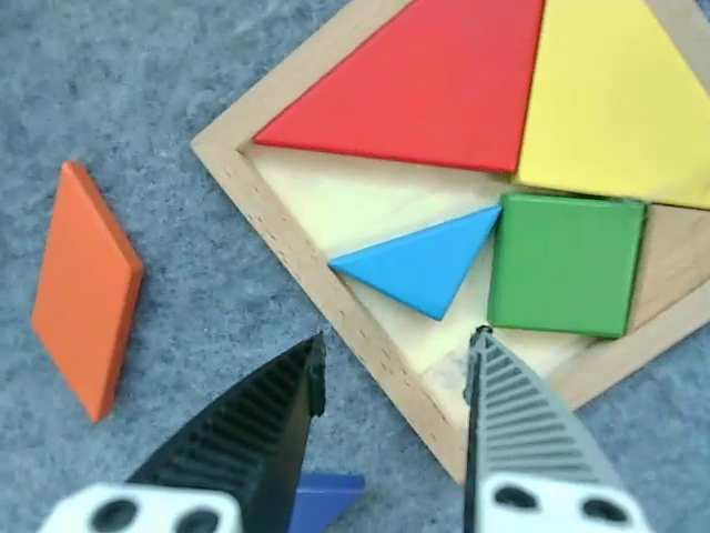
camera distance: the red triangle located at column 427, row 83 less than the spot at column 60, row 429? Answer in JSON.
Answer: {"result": true}
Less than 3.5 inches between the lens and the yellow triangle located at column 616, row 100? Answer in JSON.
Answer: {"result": false}
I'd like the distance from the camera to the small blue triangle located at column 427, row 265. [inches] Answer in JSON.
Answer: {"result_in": 5.2}
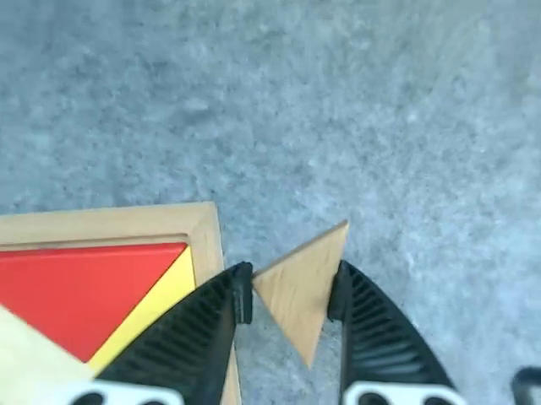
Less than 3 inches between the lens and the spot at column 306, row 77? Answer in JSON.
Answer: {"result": false}
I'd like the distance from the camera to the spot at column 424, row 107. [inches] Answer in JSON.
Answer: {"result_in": 5.0}
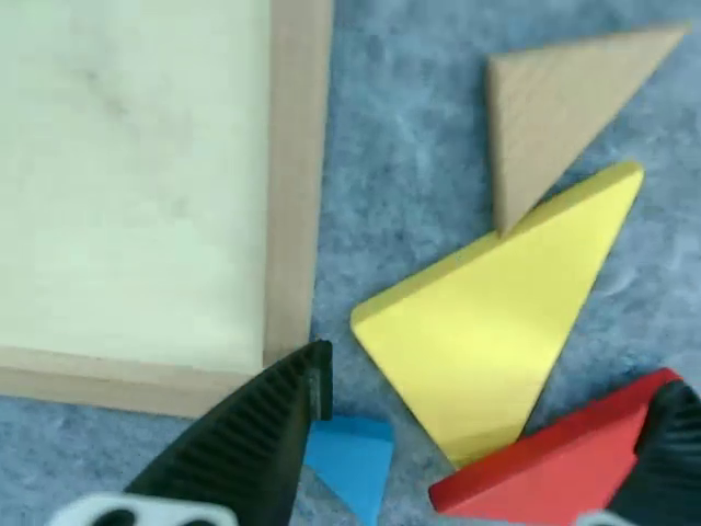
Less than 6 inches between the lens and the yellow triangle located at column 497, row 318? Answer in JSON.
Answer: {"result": true}
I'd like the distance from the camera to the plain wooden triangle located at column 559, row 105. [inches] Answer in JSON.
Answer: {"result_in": 3.5}
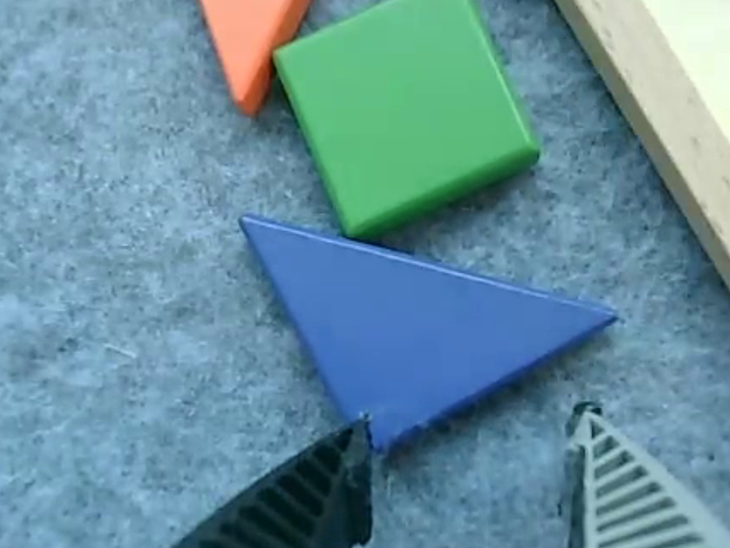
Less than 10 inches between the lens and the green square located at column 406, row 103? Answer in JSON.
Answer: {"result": true}
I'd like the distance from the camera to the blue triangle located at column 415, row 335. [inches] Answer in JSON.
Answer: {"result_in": 4.8}
